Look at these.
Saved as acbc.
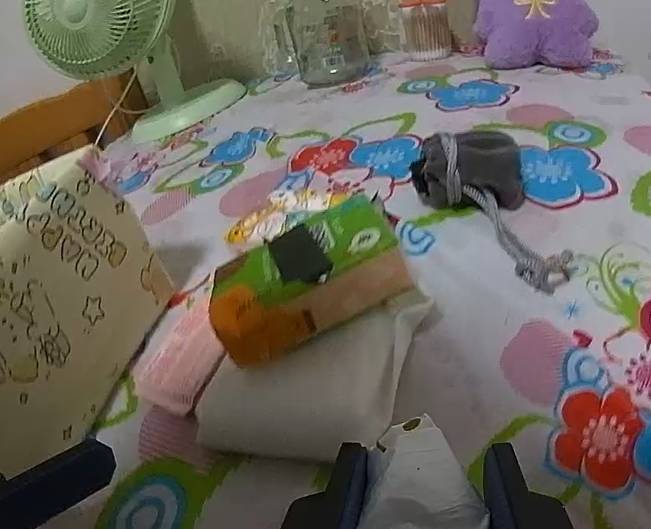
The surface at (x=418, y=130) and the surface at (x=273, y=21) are 41.1 centimeters apart.
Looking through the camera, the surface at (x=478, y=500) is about 9.7 centimeters away.
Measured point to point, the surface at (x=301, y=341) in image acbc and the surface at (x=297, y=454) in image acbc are 3.9 centimeters apart.
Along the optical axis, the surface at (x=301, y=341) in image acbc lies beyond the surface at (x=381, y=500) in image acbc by 6.8 centimeters.
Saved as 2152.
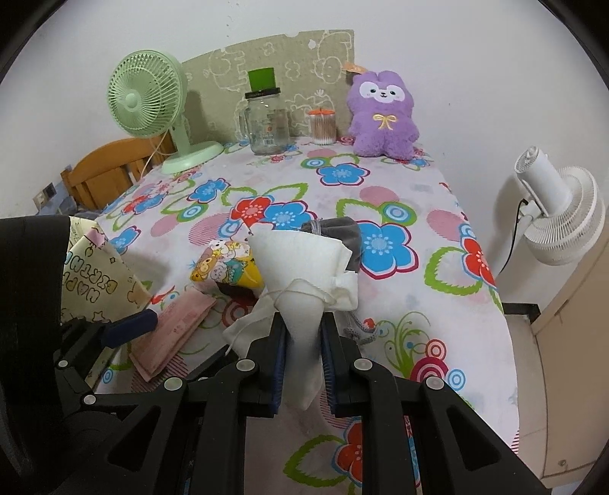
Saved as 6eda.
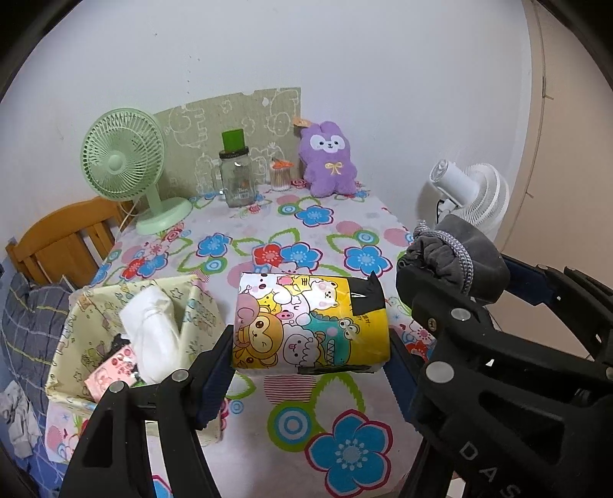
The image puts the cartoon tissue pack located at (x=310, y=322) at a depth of 10.3 centimeters.
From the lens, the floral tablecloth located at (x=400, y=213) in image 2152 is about 26.2 centimeters away.
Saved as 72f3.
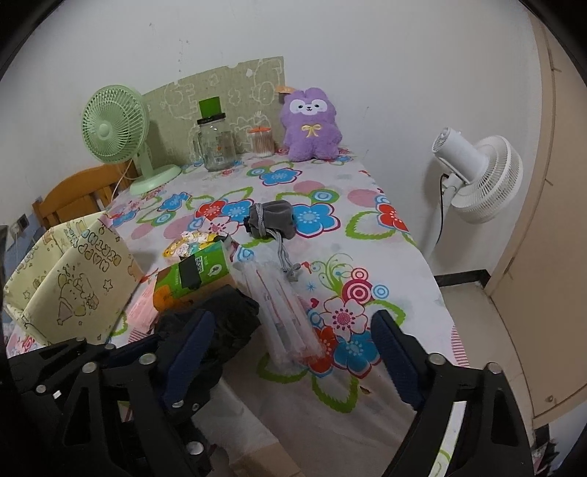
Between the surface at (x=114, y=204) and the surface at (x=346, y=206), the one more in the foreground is the surface at (x=346, y=206).
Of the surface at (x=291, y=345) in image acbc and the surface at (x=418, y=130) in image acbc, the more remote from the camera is the surface at (x=418, y=130) in image acbc.
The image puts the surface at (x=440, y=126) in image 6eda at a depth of 62.4 centimeters.
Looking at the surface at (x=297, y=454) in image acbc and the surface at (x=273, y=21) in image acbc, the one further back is the surface at (x=273, y=21) in image acbc.
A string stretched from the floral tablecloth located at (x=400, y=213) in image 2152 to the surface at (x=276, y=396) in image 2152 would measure 25.2 centimeters.
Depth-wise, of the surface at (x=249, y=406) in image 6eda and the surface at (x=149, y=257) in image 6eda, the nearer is the surface at (x=249, y=406) in image 6eda.
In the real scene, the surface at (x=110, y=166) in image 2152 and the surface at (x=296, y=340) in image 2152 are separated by 104.2 centimeters, point to point.
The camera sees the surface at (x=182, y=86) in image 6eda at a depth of 41.8 centimeters.
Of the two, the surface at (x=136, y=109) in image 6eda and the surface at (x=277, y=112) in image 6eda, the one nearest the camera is the surface at (x=136, y=109) in image 6eda.
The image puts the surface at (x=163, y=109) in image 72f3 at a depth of 51.9 centimeters.
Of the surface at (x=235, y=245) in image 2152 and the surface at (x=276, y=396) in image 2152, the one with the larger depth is the surface at (x=235, y=245) in image 2152.
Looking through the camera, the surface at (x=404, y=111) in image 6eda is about 58.1 centimeters away.
